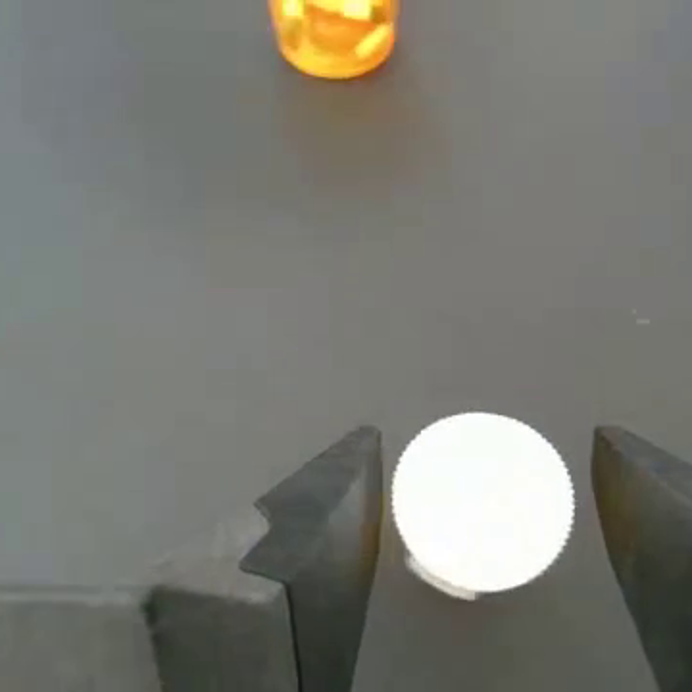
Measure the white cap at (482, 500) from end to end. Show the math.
Real size ~ 2.7 cm
Opposite edges: (461, 414), (505, 589)
Apparent size = sqrt((505 - 461)**2 + (589 - 414)**2) = 180 px
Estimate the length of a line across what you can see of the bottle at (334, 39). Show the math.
Real size ~ 3.7 cm
Opposite edges: (277, 39), (395, 39)
Apparent size = 395 - 277 = 118 px
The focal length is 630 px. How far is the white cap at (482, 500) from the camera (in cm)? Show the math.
Distance = focal length * real size / apparent size = 630 * 2.7 / 180 = 9.4 cm
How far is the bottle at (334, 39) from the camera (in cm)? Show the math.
Distance = focal length * real size / apparent size = 630 * 3.7 / 118 = 19.8 cm
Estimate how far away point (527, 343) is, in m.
0.171
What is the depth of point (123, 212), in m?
0.181
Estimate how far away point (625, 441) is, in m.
0.097
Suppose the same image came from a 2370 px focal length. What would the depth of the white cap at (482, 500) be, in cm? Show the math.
Distance = focal length * real size / apparent size = 2370 * 2.7 / 180 = 35.5 cm
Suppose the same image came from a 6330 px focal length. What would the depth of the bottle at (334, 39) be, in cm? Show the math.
Distance = focal length * real size / apparent size = 6330 * 3.7 / 118 = 198.5 cm
